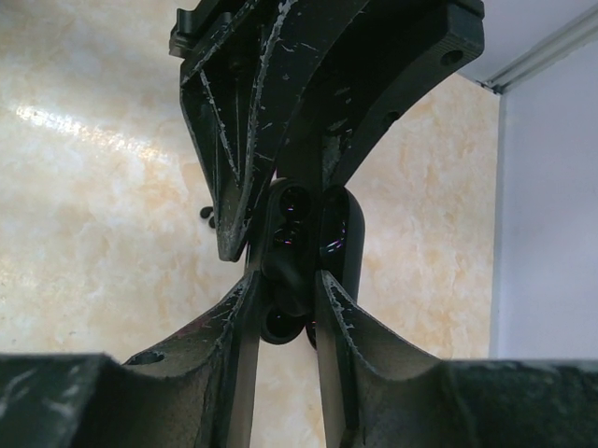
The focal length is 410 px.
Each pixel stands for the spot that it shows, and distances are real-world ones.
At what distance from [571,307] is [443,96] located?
0.36 meters

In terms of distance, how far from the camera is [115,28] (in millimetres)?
462

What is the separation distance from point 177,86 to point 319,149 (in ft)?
1.20

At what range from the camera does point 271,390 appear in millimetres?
441

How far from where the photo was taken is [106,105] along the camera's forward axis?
439mm

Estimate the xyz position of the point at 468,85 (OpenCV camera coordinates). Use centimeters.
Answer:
(28.9, -23.6, 68.6)

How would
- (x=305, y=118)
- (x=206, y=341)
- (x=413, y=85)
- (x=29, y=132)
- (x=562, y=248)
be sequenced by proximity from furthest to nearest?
(x=562, y=248) → (x=29, y=132) → (x=305, y=118) → (x=413, y=85) → (x=206, y=341)

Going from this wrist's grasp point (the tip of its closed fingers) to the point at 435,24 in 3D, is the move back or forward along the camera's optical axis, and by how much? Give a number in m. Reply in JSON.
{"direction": "back", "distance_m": 0.020}

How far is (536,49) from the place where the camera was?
671 mm

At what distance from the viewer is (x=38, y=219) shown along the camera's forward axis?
38.9 cm

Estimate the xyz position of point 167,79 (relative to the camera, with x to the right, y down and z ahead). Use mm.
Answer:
(-155, -170, 474)

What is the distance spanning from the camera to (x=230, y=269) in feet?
1.49

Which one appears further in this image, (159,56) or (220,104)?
(159,56)

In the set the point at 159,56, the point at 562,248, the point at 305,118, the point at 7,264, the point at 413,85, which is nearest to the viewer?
the point at 413,85

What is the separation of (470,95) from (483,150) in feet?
0.33

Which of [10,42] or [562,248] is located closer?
[10,42]

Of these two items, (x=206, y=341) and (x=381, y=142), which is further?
(x=381, y=142)

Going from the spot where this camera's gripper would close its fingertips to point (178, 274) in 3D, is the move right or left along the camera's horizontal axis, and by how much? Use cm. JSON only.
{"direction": "left", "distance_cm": 12.4}

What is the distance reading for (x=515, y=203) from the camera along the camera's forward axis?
652 mm

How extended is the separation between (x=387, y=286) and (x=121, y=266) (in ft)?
1.06

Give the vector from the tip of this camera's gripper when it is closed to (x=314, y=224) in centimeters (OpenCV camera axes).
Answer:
(1.0, -2.1, 1.1)

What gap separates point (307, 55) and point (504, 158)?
66.4 cm

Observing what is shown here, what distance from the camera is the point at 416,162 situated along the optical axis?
59.9 cm

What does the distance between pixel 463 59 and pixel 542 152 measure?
1.967ft

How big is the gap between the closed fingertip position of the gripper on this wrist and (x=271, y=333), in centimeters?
2.3

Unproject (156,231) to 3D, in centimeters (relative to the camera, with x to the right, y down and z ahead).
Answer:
(-15.2, 0.8, 43.1)

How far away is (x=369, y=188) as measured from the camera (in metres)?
0.56
